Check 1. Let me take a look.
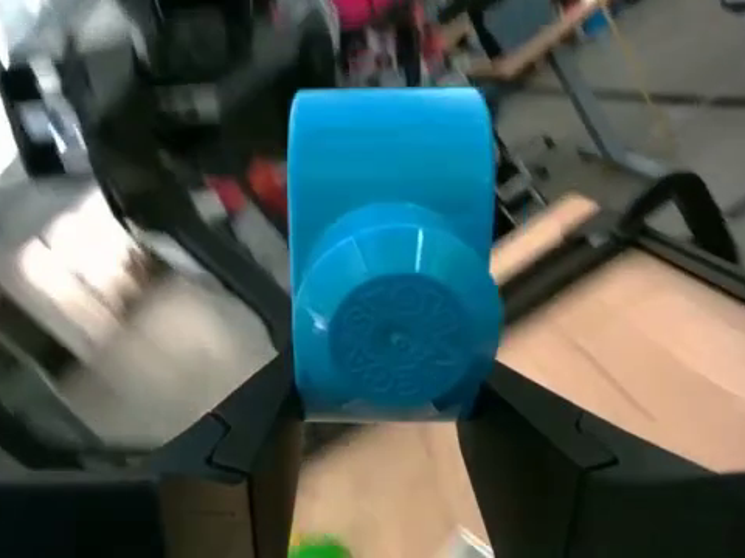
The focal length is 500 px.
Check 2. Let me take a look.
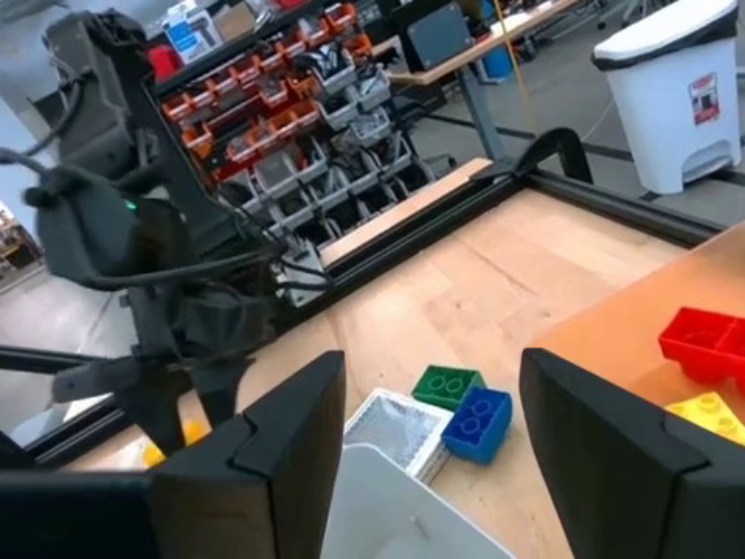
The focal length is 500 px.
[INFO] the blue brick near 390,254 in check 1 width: 3.2cm
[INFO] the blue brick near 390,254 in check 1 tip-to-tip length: 5.6cm
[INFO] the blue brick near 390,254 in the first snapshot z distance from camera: 7.0cm
